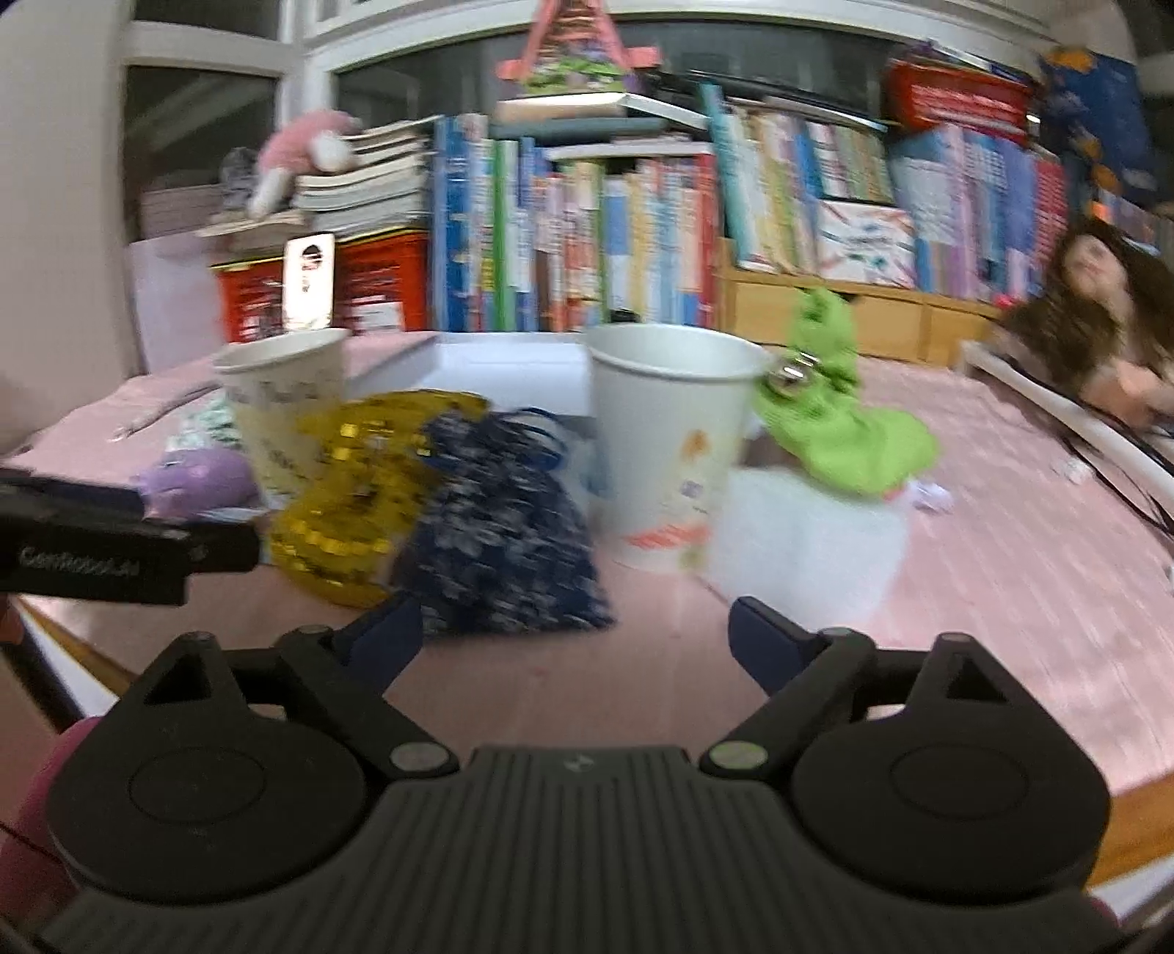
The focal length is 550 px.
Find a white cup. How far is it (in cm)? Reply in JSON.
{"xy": [670, 389], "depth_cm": 17.8}
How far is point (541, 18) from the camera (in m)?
0.55
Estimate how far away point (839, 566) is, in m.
0.16
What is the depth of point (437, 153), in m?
0.58
